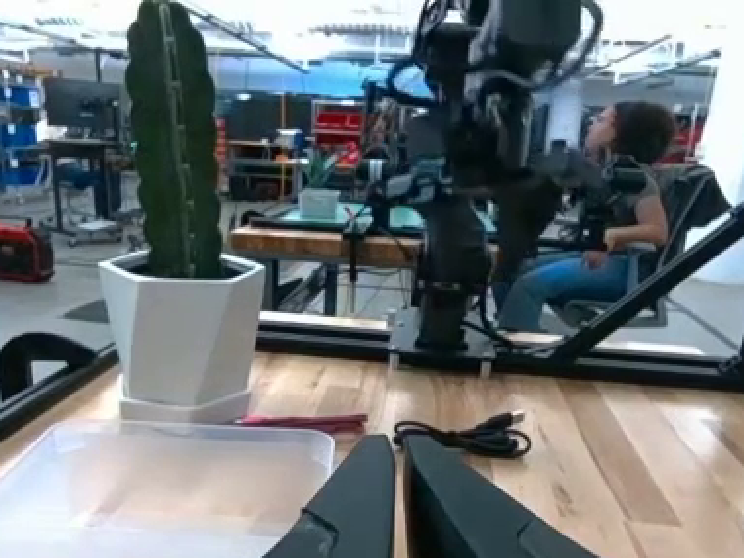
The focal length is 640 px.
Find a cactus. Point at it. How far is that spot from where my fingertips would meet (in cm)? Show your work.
Where the fingertips would meet: pixel (413, 467), depth ≈ 11.0 cm
Cactus: pixel (169, 85), depth ≈ 50.9 cm
Forward = object depth - fingertip depth = 50.9 - 11.0 = 39.9 cm
Right of the fingertips ≈ -16.0 cm
Down from the fingertips ≈ -23.8 cm
Total distance = √(forward² + right² + down²) = √(39.9² + (-16.0)² + (-23.8)²) = 49.1 cm
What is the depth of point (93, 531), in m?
0.41
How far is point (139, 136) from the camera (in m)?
0.53
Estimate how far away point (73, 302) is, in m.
4.04
